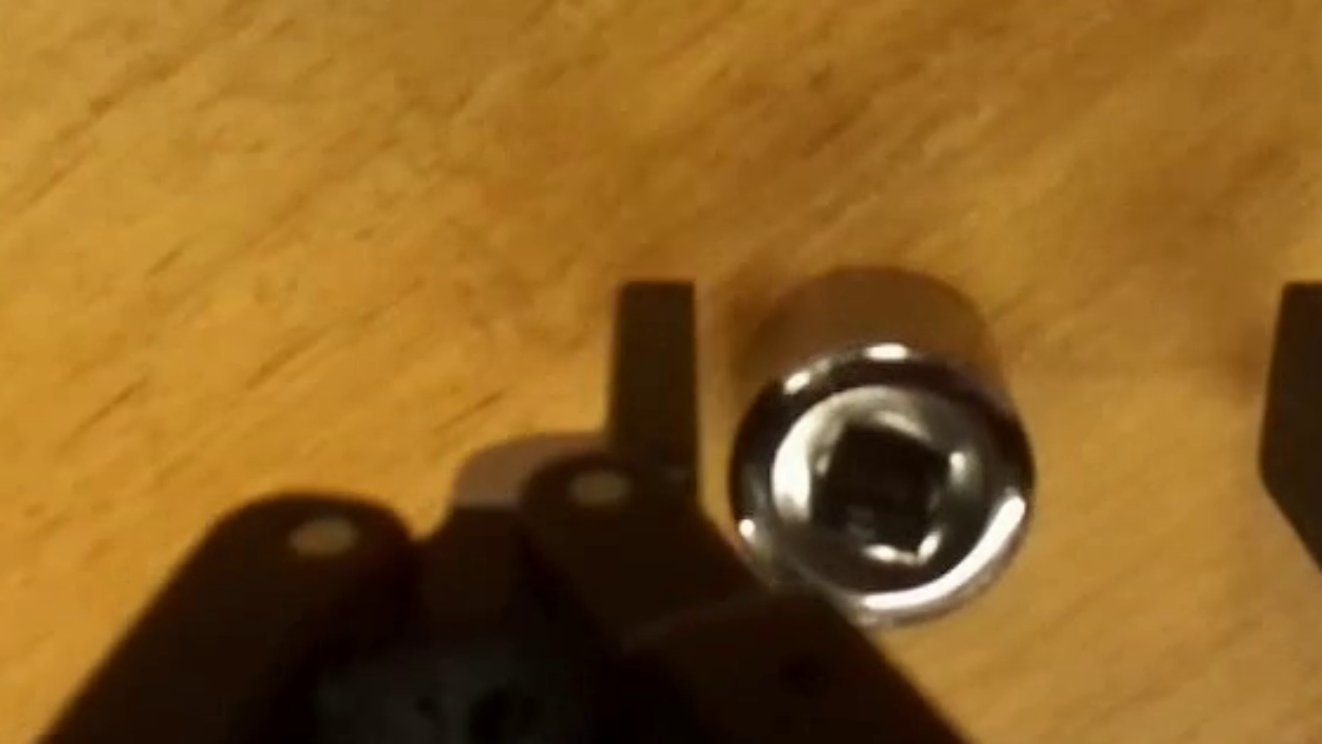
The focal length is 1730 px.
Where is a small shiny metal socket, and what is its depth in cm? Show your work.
Position in the image: (879, 454)
Endpoints: (733, 447), (1028, 447)
Span in pixels = 1028 - 733 = 295 px
Actual span ~ 2.6 cm
Distance from the camera = focal length * actual span / span in pixels = 1730 * 2.6 / 295 = 15.2 cm
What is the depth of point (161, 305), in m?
0.182
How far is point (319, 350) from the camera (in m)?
0.182
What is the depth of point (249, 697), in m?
0.098
